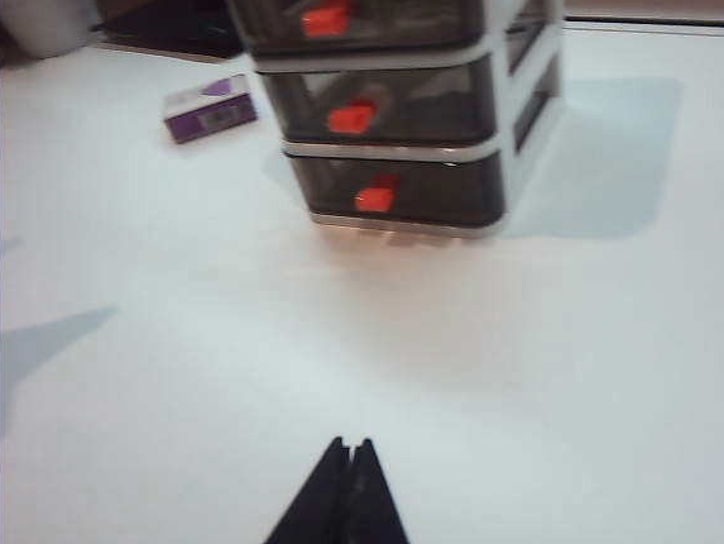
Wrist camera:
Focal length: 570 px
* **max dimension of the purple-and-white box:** 7.3 centimetres
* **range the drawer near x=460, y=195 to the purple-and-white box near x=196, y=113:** 28.9 centimetres
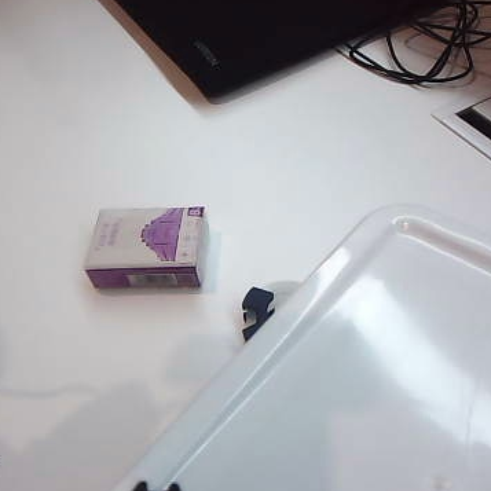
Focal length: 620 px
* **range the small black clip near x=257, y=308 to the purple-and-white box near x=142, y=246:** 8.7 centimetres
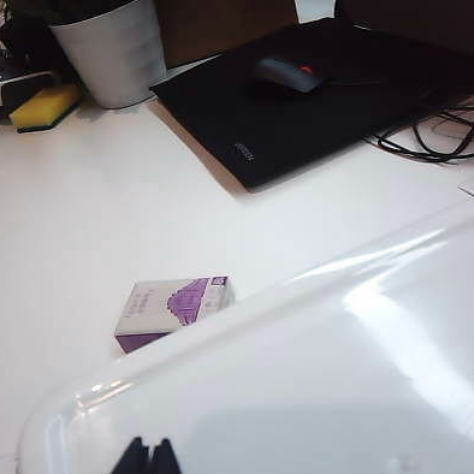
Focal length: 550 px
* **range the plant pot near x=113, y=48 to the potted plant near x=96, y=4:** 5.9 centimetres
